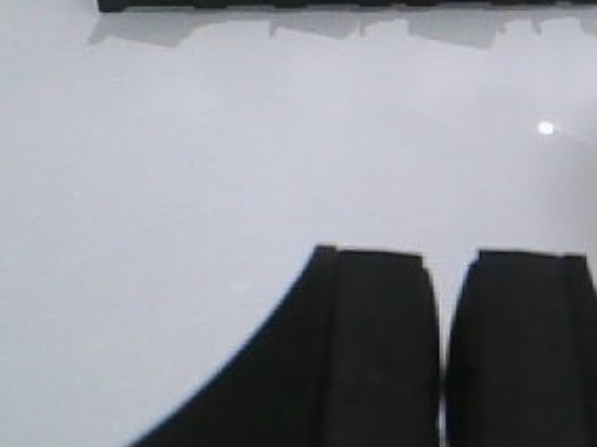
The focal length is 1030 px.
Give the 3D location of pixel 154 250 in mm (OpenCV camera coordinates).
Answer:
(-73, 13, 558)

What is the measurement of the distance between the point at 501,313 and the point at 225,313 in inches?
16.58

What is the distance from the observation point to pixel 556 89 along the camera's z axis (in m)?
0.635

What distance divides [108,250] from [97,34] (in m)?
0.224

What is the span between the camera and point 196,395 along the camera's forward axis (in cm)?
9.0

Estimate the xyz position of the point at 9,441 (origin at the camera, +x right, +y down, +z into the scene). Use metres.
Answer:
(-0.120, 0.090, 0.477)

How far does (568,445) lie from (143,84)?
2.015 feet

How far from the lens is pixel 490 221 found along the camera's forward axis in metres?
0.547

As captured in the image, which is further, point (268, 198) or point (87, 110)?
point (87, 110)

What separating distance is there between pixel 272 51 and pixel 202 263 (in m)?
0.203

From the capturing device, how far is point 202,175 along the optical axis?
0.601 meters

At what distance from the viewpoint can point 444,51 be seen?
0.679 m

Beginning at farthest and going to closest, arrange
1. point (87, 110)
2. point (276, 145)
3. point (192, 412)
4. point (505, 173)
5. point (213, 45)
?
point (213, 45), point (87, 110), point (276, 145), point (505, 173), point (192, 412)

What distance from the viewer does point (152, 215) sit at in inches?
22.83

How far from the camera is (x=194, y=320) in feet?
1.700

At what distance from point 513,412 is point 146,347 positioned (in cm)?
43.0

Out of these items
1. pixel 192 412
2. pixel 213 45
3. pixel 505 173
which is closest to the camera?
pixel 192 412

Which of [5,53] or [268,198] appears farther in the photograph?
[5,53]

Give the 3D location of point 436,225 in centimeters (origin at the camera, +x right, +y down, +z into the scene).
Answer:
(7.3, 0.2, 54.8)

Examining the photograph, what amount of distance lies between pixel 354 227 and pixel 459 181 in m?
0.069

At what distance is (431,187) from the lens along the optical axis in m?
0.573

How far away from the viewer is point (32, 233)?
577mm

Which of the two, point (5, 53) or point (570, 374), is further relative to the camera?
point (5, 53)
